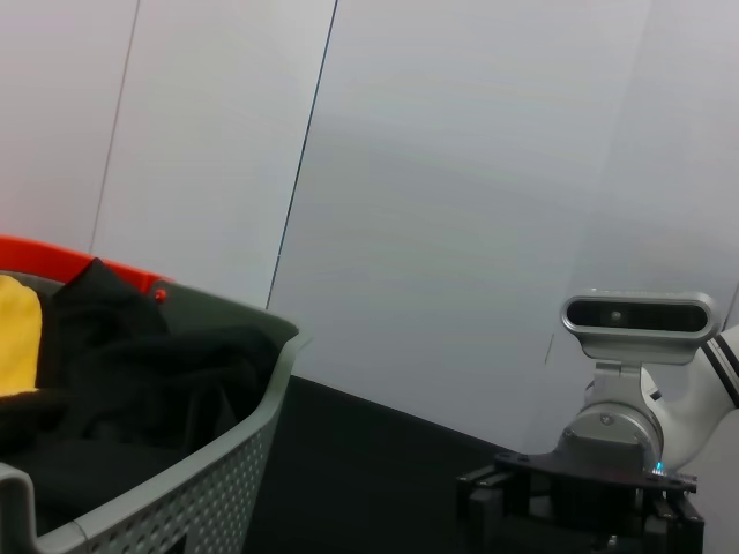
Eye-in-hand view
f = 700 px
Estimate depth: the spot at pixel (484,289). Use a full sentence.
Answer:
In camera coordinates, the spot at pixel (484,289) has a depth of 88.1cm.
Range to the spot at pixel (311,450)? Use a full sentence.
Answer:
The depth of the spot at pixel (311,450) is 74.7cm.
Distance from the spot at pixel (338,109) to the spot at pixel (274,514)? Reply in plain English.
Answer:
Straight-line distance, the spot at pixel (274,514) to the spot at pixel (338,109): 49.7cm.
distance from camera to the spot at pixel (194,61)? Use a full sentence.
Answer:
Measured from the camera, the spot at pixel (194,61) is 71.1cm away.
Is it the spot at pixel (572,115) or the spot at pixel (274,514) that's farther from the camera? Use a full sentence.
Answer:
Between the spot at pixel (572,115) and the spot at pixel (274,514), the more distant from the lens is the spot at pixel (572,115).
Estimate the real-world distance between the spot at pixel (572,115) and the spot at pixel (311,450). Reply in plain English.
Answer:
Straight-line distance, the spot at pixel (572,115) to the spot at pixel (311,450): 49.6cm.
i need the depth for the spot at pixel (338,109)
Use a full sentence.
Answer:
The estimated depth of the spot at pixel (338,109) from the camera is 87.5cm.
